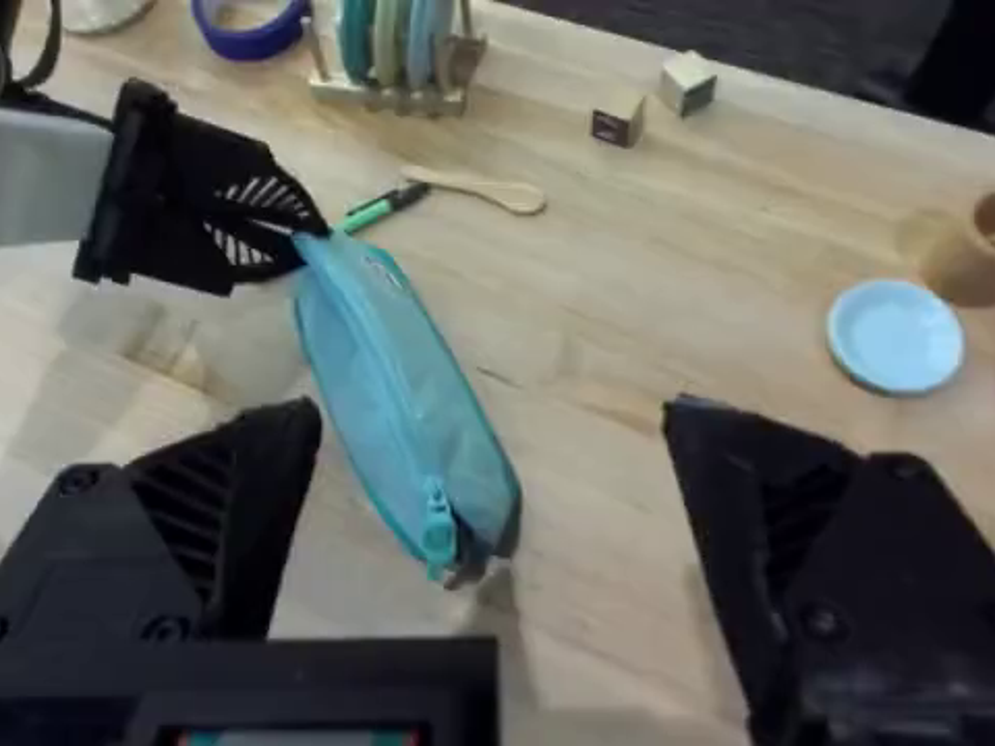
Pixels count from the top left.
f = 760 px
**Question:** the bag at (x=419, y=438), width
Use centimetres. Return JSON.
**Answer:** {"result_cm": 7.9}

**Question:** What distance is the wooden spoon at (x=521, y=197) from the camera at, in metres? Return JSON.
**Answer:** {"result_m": 0.555}

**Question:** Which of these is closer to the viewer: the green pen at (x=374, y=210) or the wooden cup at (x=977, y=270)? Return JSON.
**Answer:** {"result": "wooden cup"}

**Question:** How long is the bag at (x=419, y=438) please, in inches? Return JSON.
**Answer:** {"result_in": 8.7}

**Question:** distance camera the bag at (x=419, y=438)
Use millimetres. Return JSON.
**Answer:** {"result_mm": 401}

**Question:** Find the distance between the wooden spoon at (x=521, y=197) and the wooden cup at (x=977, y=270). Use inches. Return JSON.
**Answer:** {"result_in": 11.7}

